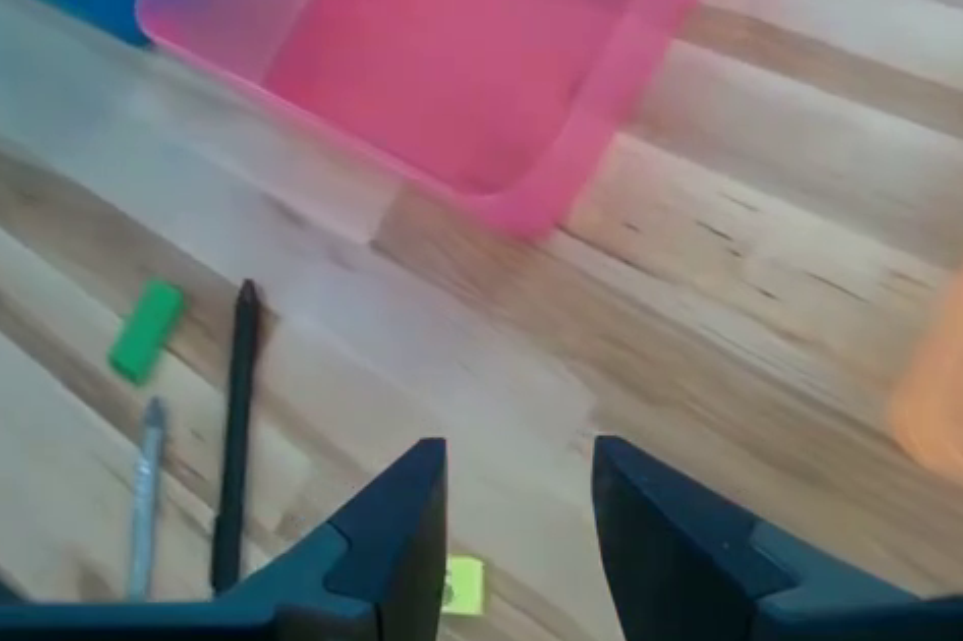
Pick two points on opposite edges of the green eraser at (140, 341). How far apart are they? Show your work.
Real span ≈ 4.7 cm
Endpoints: (124, 375), (168, 286)
Span in the image = √((168 - 124)² + (375 - 286)²) = 99 px
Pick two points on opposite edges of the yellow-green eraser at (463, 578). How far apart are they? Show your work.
Real span ≈ 2.1 cm
Endpoints: (463, 556), (463, 615)
Span in the image = 615 - 556 = 59 px
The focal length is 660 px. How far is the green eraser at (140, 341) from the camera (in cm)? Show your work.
Depth = focal length × real span / span in the image = 660 × 4.7 / 99 = 31.3 cm
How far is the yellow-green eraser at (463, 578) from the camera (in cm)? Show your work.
Depth = focal length × real span / span in the image = 660 × 2.1 / 59 = 23.5 cm
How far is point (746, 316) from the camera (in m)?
0.239
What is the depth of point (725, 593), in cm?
6.4
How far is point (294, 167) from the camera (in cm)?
30.6
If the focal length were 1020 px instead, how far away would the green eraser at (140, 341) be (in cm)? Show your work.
Depth = focal length × real span / span in the image = 1020 × 4.7 / 99 = 48.4 cm
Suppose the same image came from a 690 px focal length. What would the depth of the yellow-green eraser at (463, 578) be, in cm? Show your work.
Depth = focal length × real span / span in the image = 690 × 2.1 / 59 = 24.6 cm
